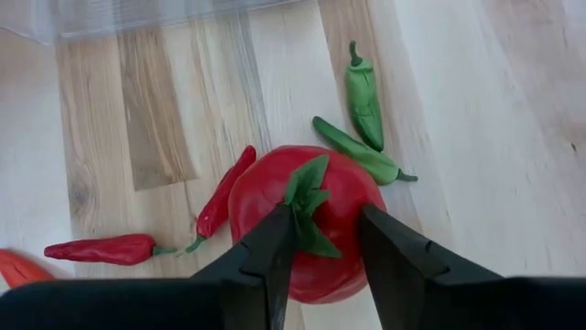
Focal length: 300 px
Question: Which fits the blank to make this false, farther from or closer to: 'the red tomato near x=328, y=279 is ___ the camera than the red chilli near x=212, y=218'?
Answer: Farther from

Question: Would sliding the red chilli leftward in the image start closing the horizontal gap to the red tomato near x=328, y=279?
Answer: No

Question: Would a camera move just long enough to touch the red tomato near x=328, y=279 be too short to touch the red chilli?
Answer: Yes

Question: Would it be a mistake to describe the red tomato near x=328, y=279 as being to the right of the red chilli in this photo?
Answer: No

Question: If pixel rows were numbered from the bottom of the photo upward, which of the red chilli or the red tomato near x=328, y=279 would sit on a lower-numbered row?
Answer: The red tomato

